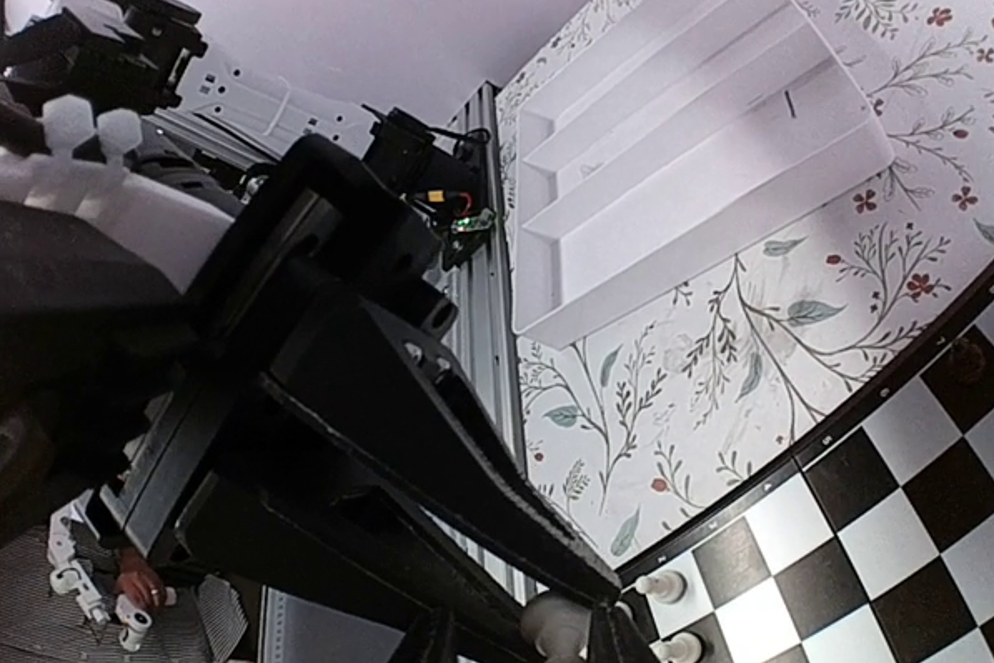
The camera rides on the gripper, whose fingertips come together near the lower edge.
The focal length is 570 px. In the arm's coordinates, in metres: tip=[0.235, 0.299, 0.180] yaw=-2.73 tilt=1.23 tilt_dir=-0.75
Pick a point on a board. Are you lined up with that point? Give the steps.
Board: pixel (863, 602)
Going straight down, the gripper lands at: (544, 633)
Error right in the picture ~ 0.017 m
Error up in the picture ~ 0.004 m
Picture right, in the arm's axes = (cos(yaw), sin(yaw)) = (cos(-2.73), sin(-2.73)) = (-0.916, -0.400)
Picture up, in the arm's axes = (-sin(yaw), cos(yaw)) = (0.400, -0.916)
Move = error right * picture right + error up * picture up = 0.017 * (-0.916, -0.400) + 0.004 * (0.400, -0.916) = (-0.014, -0.010) m
New position = tip + move = (0.235, 0.299) + (-0.014, -0.010) = (0.221, 0.289) m
Distance to move = sqrt((-0.014)**2 + (-0.010)**2) = 0.017 m
Lined up (within 0.02 m)? 0.017 < 0.02, so yes
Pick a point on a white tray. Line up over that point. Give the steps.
White tray: pixel (711, 119)
Going straight down, the gripper lands at: (544, 633)
Error right in the picture ~ 0.020 m
Error up in the picture ~ 0.301 m
Picture right, in the arm's axes = (cos(yaw), sin(yaw)) = (cos(-2.73), sin(-2.73)) = (-0.916, -0.400)
Picture up, in the arm's axes = (-sin(yaw), cos(yaw)) = (0.400, -0.916)
Move = error right * picture right + error up * picture up = 0.020 * (-0.916, -0.400) + 0.301 * (0.400, -0.916) = (0.102, -0.284) m
New position = tip + move = (0.235, 0.299) + (0.102, -0.284) = (0.337, 0.015) m
Distance to move = sqrt(0.102**2 + (-0.284)**2) = 0.302 m
Lined up already (within 0.02 m)? 0.302 >= 0.02, so no
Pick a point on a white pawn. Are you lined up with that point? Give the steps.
White pawn: pixel (666, 585)
Going straight down, the gripper lands at: (544, 633)
Error right in the picture ~ -0.068 m (measured parallel to the ground, though from here the point appears right of the landing spot)
Error up in the picture ~ 0.032 m
Picture right, in the arm's axes = (cos(yaw), sin(yaw)) = (cos(-2.73), sin(-2.73)) = (-0.916, -0.400)
Picture up, in the arm's axes = (-sin(yaw), cos(yaw)) = (0.400, -0.916)
Move = error right * picture right + error up * picture up = -0.068 * (-0.916, -0.400) + 0.032 * (0.400, -0.916) = (0.075, -0.002) m
New position = tip + move = (0.235, 0.299) + (0.075, -0.002) = (0.310, 0.297) m
Distance to move = sqrt(0.075**2 + (-0.002)**2) = 0.075 m
Lined up (within 0.02 m)? 0.075 >= 0.02, so no
